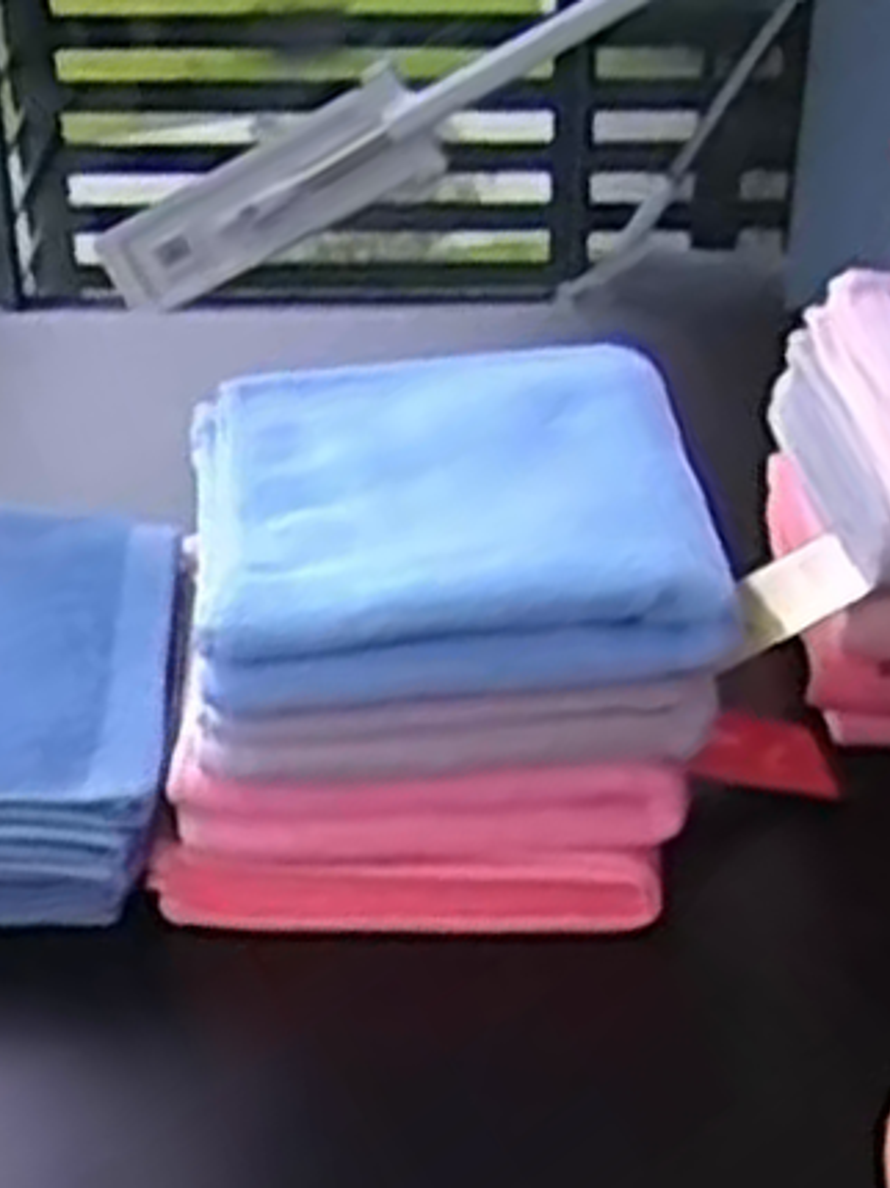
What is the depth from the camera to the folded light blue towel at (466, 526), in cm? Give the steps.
Edges: (193, 606), (731, 562)
Actual span across the view ~ 18.4 cm
Apparent span = sqrt((731 - 193)**2 + (606 - 562)**2) = 540 px
Focal length ~ 2030 px
Depth = focal length * actual span / apparent span = 2030 * 18.4 / 540 = 69.2 cm
